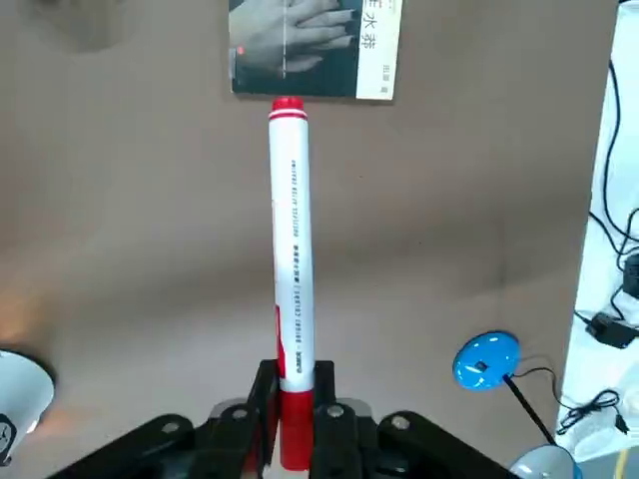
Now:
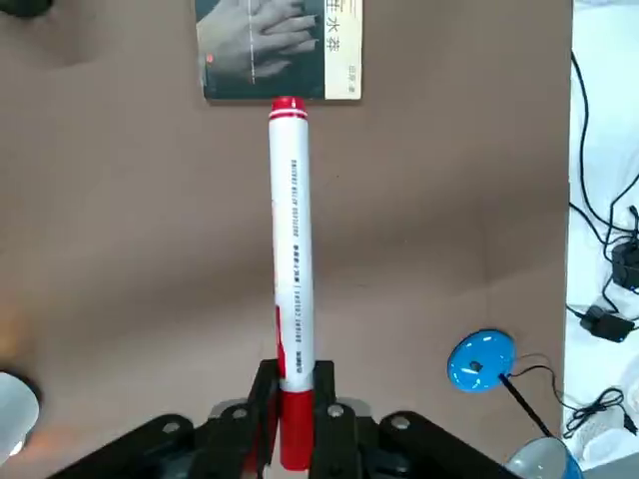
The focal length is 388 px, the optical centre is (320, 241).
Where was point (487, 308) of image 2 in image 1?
[498, 311]
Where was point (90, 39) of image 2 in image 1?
[117, 24]
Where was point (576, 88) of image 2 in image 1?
[610, 95]
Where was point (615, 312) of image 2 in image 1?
[620, 320]
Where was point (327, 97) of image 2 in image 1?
[358, 96]
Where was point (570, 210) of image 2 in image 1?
[589, 219]
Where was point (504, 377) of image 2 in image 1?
[508, 377]
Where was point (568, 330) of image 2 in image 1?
[573, 335]
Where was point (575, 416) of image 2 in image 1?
[570, 415]
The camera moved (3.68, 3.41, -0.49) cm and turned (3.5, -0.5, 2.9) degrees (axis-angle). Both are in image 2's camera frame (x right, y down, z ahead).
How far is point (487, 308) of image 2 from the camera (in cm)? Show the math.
Match in image 1: (498, 311)
Lens distortion: small
Corrected for the turn = (498, 311) rotated by (-3.5, 0.5, -2.9) degrees = (508, 327)
Parallax in x = 508 - 487 = 21 px
Pixels from centre = 508 - 320 = 188 px
Depth = (focal length * move right - pixels from centre * move ahead) / parallax = (388 * 3.68 - 188 * (-0.49)) / 21 = (1427.84 - (-92.12)) / 21 = 1519.96 / 21 = 72.4 cm
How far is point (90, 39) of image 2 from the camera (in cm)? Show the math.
Match in image 1: (117, 24)
Lens distortion: small
Corrected for the turn = (117, 24) rotated by (-3.5, 0.5, -2.9) degrees = (118, 65)
Parallax in x = 118 - 90 = 28 px
Pixels from centre = 118 - 320 = -202 px
Depth = (focal length * move right - pixels from centre * move ahead) / parallax = (388 * 3.68 - (-202) * (-0.49)) / 28 = (1427.84 - 98.98) / 28 = 1328.86 / 28 = 47.5 cm
